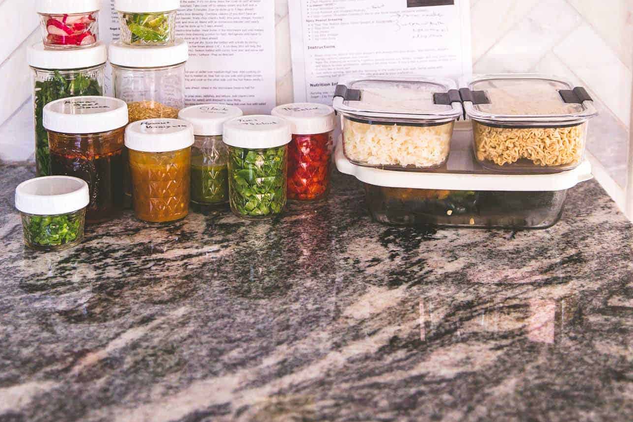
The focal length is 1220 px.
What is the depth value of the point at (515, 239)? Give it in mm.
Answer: Around 1238 millimetres.
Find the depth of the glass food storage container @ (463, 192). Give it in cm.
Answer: Around 125.0 centimetres.
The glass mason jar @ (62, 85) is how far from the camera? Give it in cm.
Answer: Around 130.8 centimetres.
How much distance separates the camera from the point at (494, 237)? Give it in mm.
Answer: Around 1244 millimetres.
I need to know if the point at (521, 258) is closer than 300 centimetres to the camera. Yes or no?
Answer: Yes.
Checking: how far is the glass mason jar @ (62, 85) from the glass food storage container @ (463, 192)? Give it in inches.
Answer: Around 17.3 inches.
